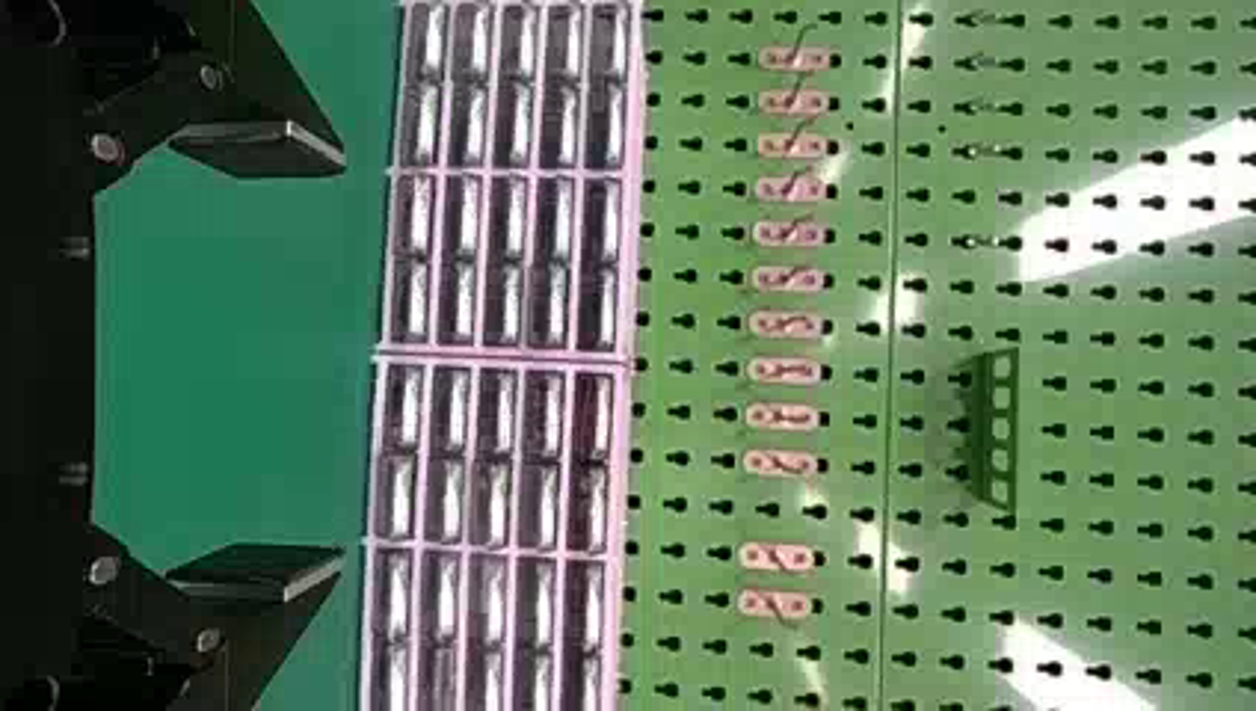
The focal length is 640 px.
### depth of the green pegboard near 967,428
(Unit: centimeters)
68.9 cm

